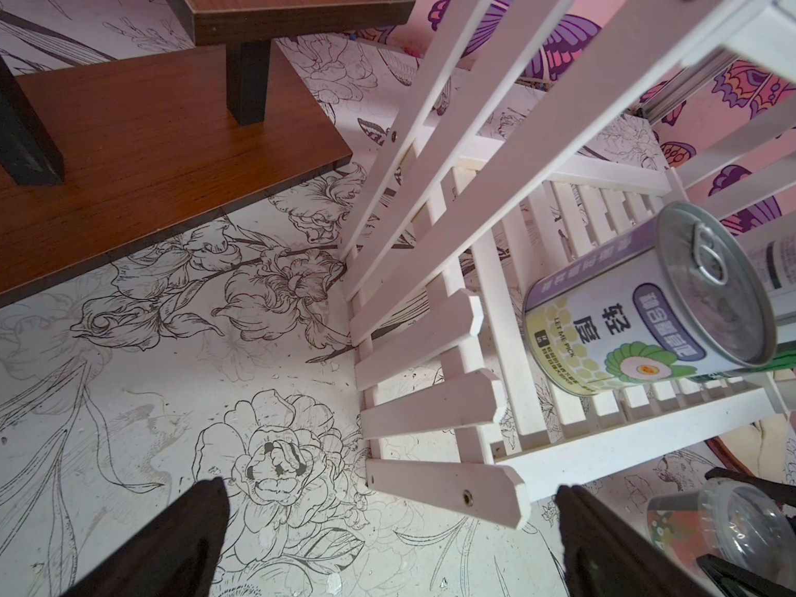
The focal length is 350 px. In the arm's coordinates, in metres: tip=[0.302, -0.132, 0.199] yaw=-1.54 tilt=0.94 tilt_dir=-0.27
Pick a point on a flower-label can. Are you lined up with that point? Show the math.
Flower-label can: pixel (658, 309)
Spot straight below the gripper: (296, 481)
Error right in the picture ≈ 0.113 m
Error up in the picture ≈ 0.065 m
Picture right, in the arm's axes = (cos(yaw), sin(yaw)) = (cos(-1.54), sin(-1.54)) = (0.031, -1.000)
Picture up, in the arm's axes = (-sin(yaw), cos(yaw)) = (1.000, 0.031)
Move = error right · picture right + error up · picture up = 0.113 · (0.031, -1.000) + 0.065 · (1.000, 0.031) = (0.069, -0.111) m
Goal = tip + move = (0.302, -0.132) + (0.069, -0.111) = (0.371, -0.243) m
Distance to move = √(0.069² + (-0.111)²) = 0.131 m
Lined up (within 0.02 m)? 0.131 ≥ 0.02, so no
